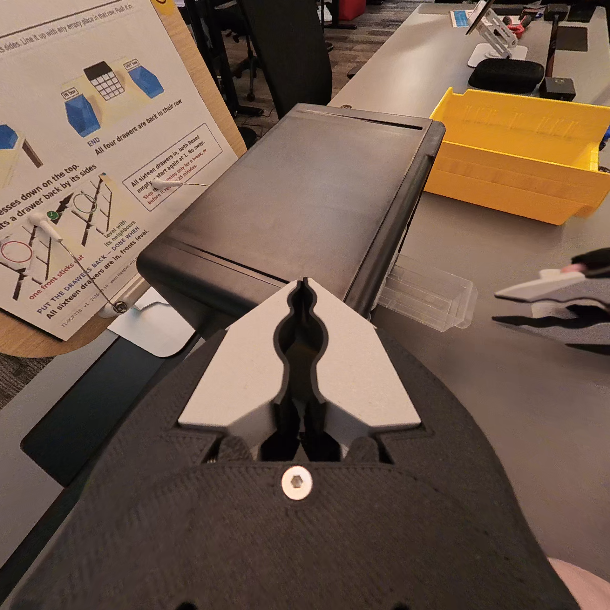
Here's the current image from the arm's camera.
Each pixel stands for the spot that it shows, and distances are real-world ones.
The distance from the spot at pixel <194, 389> to the spot at pixel <70, 434> is 38.8 cm.
The spot at pixel <97, 230> sits 23.6 cm from the camera.
The image puts the spot at pixel <194, 389> at a depth of 7.4 cm.
From the lens, the spot at pixel <48, 43> is about 19.4 cm away.
Relative to the camera, the spot at pixel <70, 434> sits at a depth of 32.2 cm.
The spot at pixel <552, 468> sits 27.3 cm from the camera.
